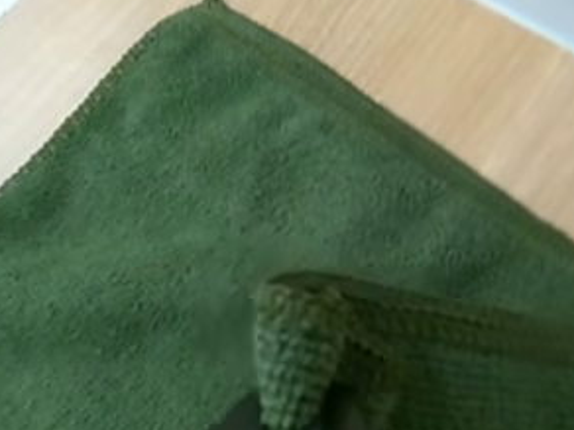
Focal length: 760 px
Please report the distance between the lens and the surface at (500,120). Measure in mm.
224

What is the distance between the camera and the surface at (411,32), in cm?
24.8

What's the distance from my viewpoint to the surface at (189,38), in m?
0.278

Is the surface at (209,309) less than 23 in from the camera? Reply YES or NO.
YES.

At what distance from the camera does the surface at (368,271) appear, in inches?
8.6

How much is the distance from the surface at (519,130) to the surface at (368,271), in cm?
6.2

